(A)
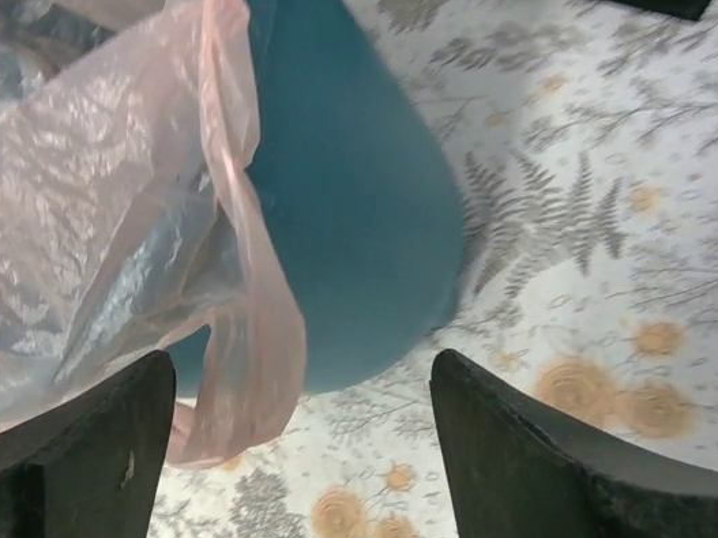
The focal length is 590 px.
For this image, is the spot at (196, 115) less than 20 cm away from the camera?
Yes
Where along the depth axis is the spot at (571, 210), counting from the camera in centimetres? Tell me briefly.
The camera depth at the spot at (571, 210) is 37.2 cm.
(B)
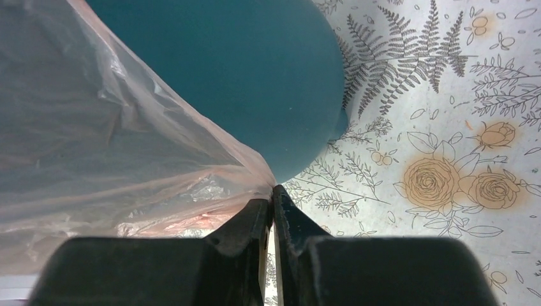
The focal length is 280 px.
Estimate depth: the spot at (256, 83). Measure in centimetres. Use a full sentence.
The spot at (256, 83) appears at a camera distance of 16.4 cm.
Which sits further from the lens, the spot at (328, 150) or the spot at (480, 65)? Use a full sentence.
Between the spot at (328, 150) and the spot at (480, 65), the one that lies farther from the camera is the spot at (328, 150).
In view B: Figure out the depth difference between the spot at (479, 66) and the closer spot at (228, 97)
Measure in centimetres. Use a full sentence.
The depth gap between the spot at (228, 97) and the farther spot at (479, 66) is 4.2 cm.
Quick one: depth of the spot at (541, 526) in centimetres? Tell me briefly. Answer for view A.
The camera depth at the spot at (541, 526) is 8.0 cm.
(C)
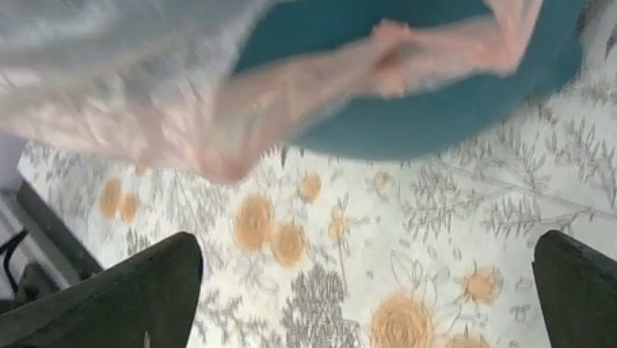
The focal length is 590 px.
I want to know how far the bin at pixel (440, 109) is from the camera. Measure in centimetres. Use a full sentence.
The bin at pixel (440, 109) has a depth from the camera of 23.8 cm.
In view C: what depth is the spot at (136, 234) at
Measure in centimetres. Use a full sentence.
The distance from the camera to the spot at (136, 234) is 52.5 cm.
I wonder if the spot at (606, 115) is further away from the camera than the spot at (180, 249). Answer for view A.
Yes
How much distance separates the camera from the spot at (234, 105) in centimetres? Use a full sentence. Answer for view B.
The distance from the camera to the spot at (234, 105) comes out to 16.1 cm.
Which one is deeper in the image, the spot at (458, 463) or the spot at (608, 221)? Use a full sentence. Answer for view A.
Between the spot at (608, 221) and the spot at (458, 463), the object deeper in the scene is the spot at (608, 221).
